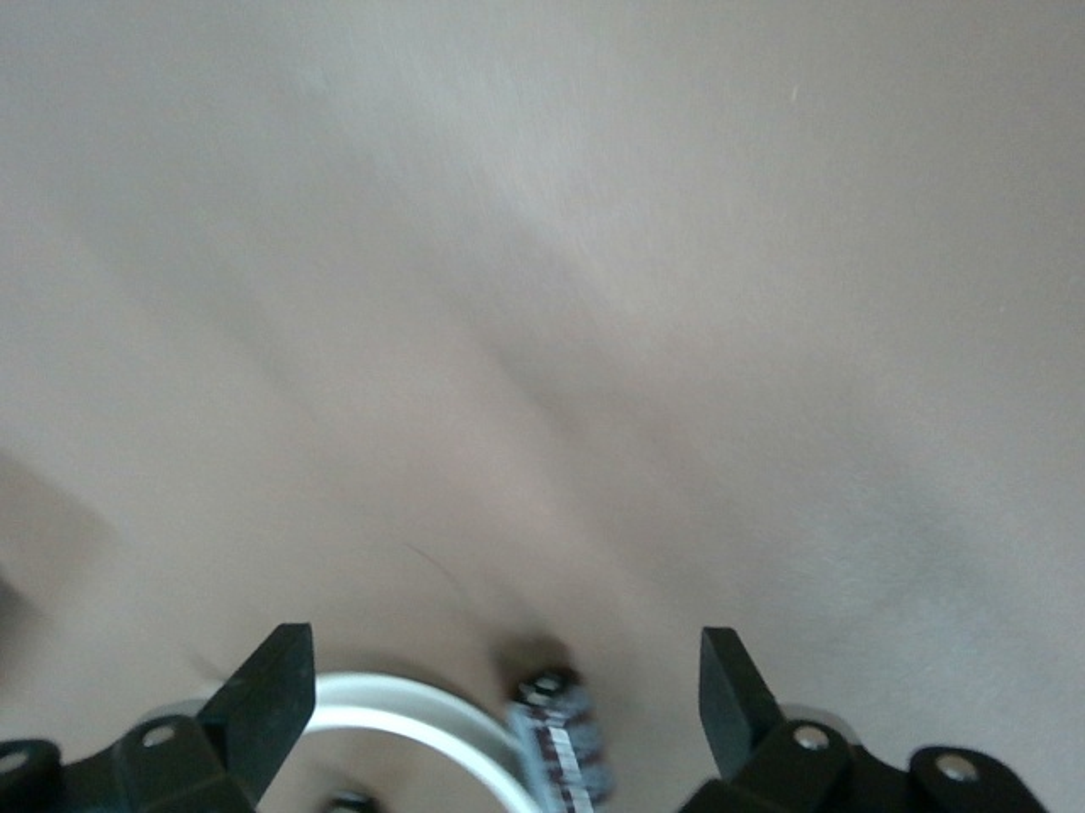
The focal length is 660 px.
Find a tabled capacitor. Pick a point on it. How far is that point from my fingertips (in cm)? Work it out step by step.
Where the fingertips would meet: at (506, 662), depth ~ 16.4 cm
Tabled capacitor: at (551, 720), depth ~ 23.1 cm
Forward = object depth - fingertip depth = 23.1 - 16.4 = 6.7 cm
Right of the fingertips ~ 1.2 cm
Down from the fingertips ~ 4.6 cm
Distance = sqrt(forward**2 + right**2 + down**2) = sqrt(6.7**2 + 1.2**2 + 4.6**2) = 8.2 cm
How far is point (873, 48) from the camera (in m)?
0.209
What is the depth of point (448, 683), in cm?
26.3
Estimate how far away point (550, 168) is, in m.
0.227
